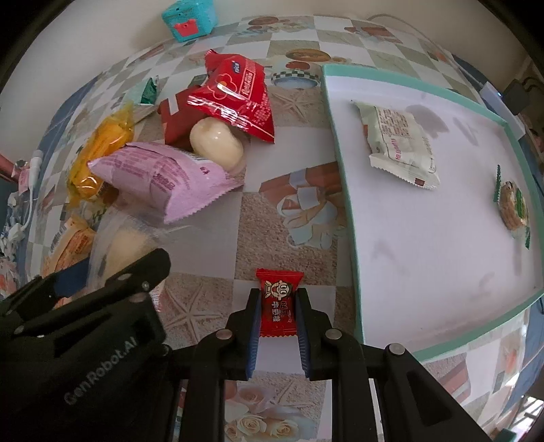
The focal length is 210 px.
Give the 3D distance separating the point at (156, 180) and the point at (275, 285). ~3.5 inches
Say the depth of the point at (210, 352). ~2.5 inches
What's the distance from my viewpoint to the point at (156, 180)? ~3.8 inches
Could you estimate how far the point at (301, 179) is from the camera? ~5.7 inches
